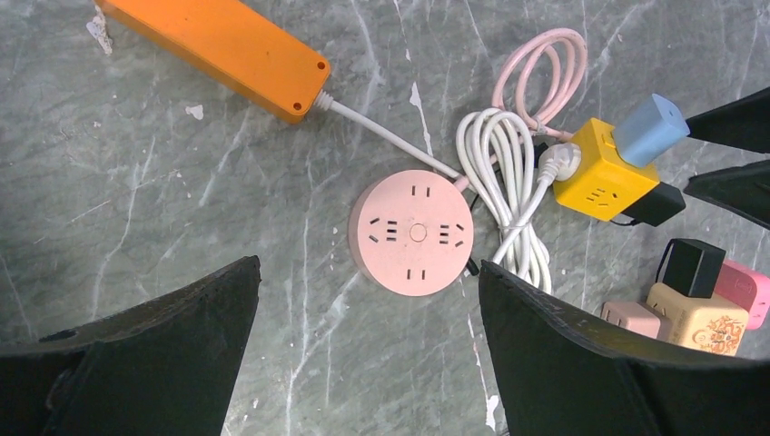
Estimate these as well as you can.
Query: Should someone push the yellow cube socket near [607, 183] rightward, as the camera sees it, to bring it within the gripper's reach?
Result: No.
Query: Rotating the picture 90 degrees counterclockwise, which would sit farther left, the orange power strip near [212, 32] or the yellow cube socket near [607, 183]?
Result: The orange power strip.
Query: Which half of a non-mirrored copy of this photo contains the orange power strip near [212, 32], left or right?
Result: Left.
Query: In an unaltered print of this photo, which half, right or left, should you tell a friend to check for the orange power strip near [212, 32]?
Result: Left.
